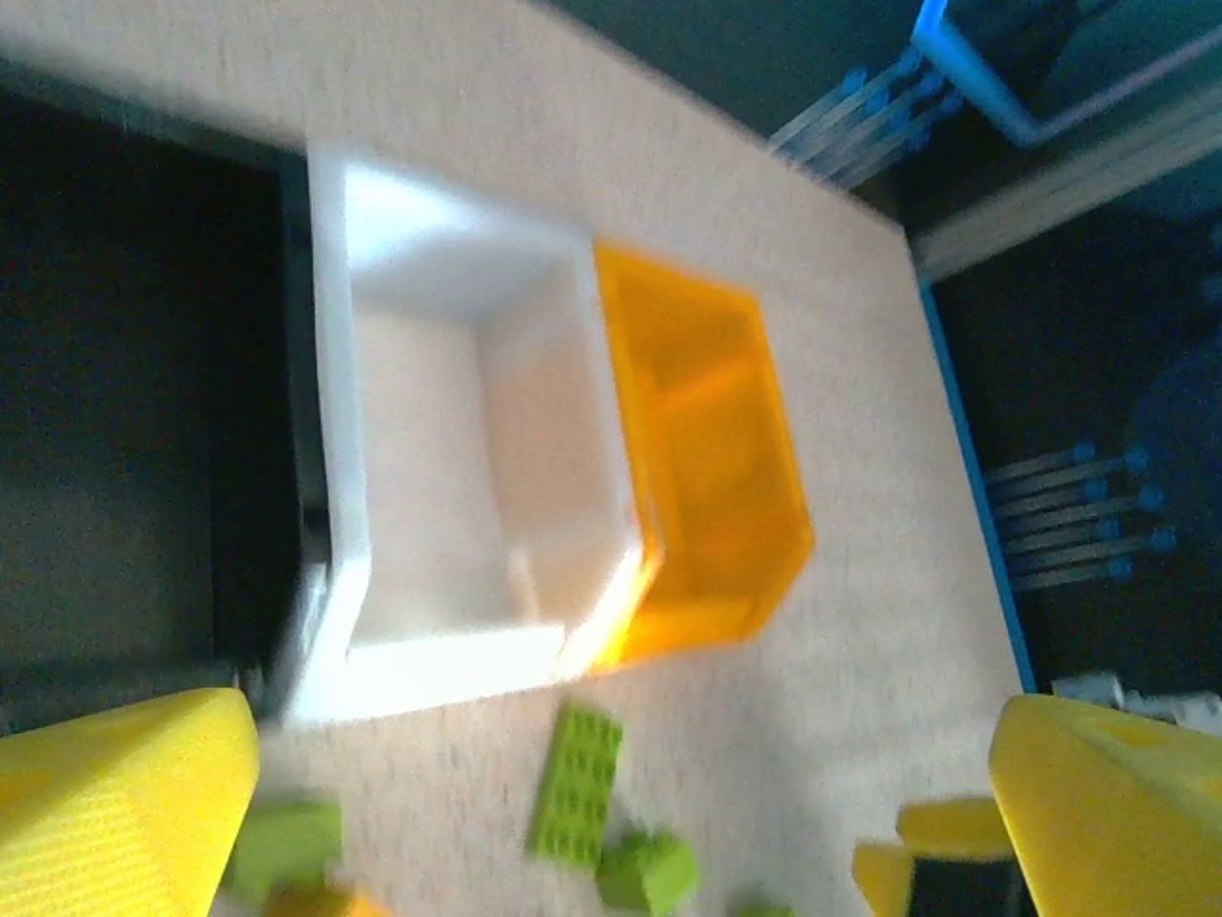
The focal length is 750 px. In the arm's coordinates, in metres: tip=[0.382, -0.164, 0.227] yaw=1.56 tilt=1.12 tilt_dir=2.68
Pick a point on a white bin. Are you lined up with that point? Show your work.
White bin: pixel (459, 478)
Going straight down, the gripper lands at: (184, 783)
Gap right in the image ≈ 0.081 m
Gap up in the image ≈ 0.130 m
Image right, in the arm's axes = (cos(yaw), sin(yaw)) = (cos(1.56), sin(1.56)) = (0.011, 1.000)
Image up, in the arm's axes = (-sin(yaw), cos(yaw)) = (-1.000, 0.011)
Move = gap right * image right + gap up * image up = 0.081 * (0.011, 1.000) + 0.130 * (-1.000, 0.011) = (-0.129, 0.082) m
New position = tip + move = (0.382, -0.164) + (-0.129, 0.082) = (0.253, -0.082) m
Length of the move = sqrt((-0.129)^2 + 0.082^2) = 0.153 m
Lined up (within 0.02 m)? 0.153 >= 0.02, so no
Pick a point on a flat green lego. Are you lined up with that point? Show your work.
Flat green lego: pixel (577, 780)
Going straight down, the gripper lands at: (184, 783)
Gap right in the image ≈ 0.152 m
Gap up in the image ≈ 0.009 m
Image right, in the arm's axes = (cos(yaw), sin(yaw)) = (cos(1.56), sin(1.56)) = (0.011, 1.000)
Image up, in the arm's axes = (-sin(yaw), cos(yaw)) = (-1.000, 0.011)
Move = gap right * image right + gap up * image up = 0.152 * (0.011, 1.000) + 0.009 * (-1.000, 0.011) = (-0.007, 0.152) m
New position = tip + move = (0.382, -0.164) + (-0.007, 0.152) = (0.375, -0.012) m
Length of the move = sqrt((-0.007)^2 + 0.152^2) = 0.152 m
Lined up (within 0.02 m)? 0.152 >= 0.02, so no
